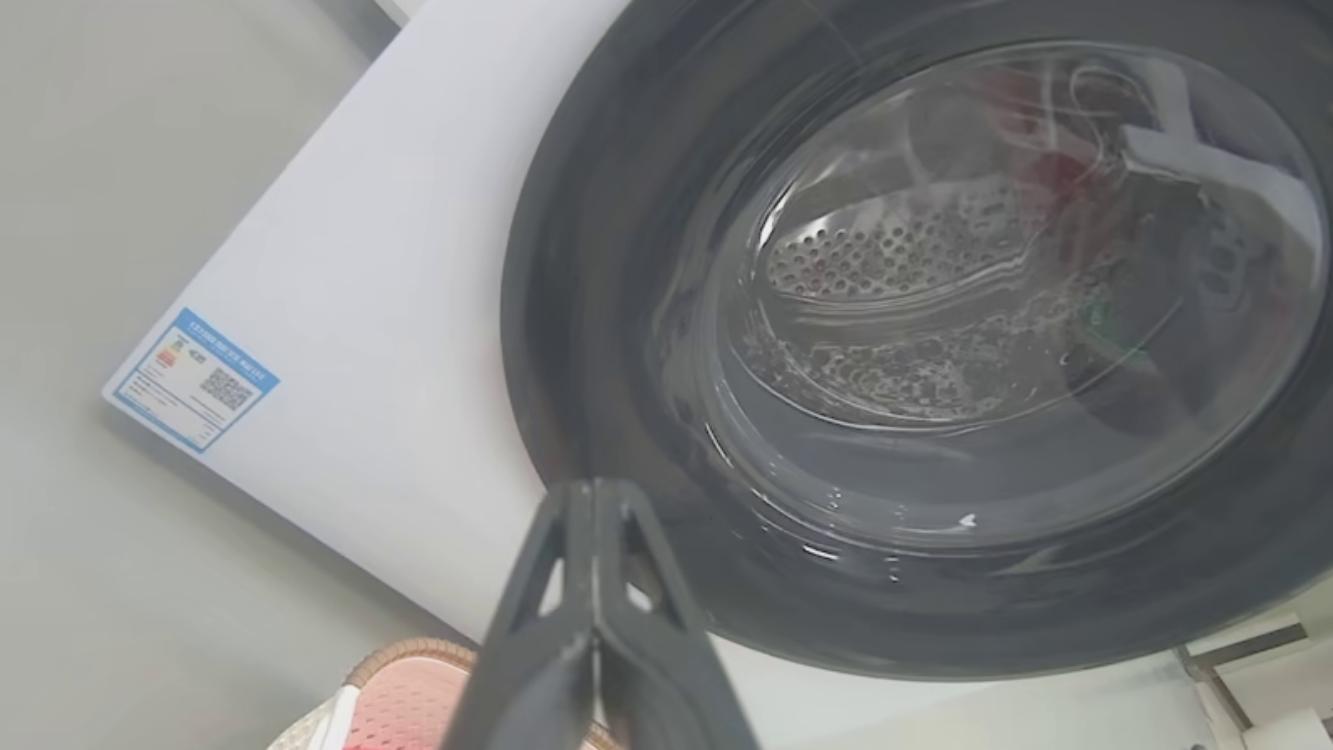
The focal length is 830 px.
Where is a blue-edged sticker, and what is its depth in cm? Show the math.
Location: (195, 385)
Edge pixels: (149, 350), (235, 419)
Apparent span = √((235 - 149)² + (419 - 350)²) = 110 px
Real span ≈ 6.5 cm
Distance = focal length × real span / apparent span = 830 × 6.5 / 110 = 49.0 cm
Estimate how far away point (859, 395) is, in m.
0.477
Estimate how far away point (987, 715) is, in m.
1.598
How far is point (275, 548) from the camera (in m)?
0.608
